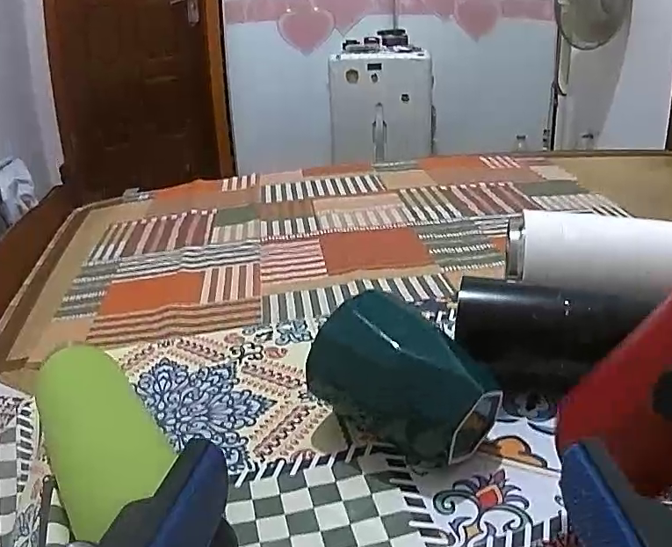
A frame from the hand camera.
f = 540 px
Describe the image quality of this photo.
The room is adequately lit, but the picture is somewhat soft and grainy.
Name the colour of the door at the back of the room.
Dark brown
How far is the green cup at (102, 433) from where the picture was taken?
Roughly 222 mm
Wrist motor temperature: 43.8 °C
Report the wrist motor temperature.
43.8 °C
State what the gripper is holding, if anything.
The gripper does not appear to be holding anything between its blue fingers.
